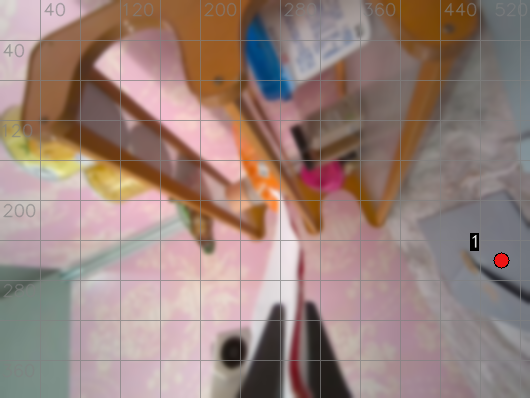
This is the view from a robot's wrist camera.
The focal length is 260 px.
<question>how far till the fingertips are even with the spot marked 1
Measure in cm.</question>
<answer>About 10.4 cm.</answer>
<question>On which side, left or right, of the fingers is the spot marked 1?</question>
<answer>Right.</answer>
